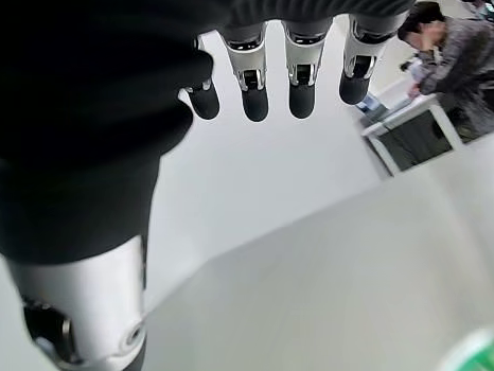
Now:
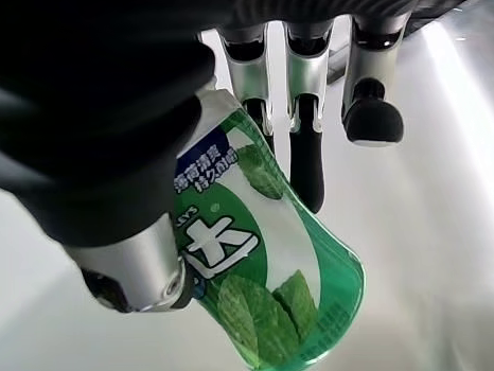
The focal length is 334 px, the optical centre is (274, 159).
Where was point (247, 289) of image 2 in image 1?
out of view
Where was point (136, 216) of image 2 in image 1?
on the gripper
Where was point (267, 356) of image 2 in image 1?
out of view
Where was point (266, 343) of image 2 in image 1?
out of view
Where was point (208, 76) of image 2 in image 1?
on the gripper
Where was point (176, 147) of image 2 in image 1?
on the gripper
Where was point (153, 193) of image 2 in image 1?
on the gripper
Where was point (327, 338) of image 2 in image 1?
out of view
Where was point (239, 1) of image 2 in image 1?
on the gripper
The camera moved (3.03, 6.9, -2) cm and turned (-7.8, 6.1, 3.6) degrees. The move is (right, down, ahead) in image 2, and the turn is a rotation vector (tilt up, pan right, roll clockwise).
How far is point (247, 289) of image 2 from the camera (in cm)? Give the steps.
In image 1: out of view, so can't triangulate
Depth ≈ 10.7 cm
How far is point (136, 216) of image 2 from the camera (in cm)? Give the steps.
In image 1: it moves with the camera, so can't triangulate
Depth ≈ 6.4 cm
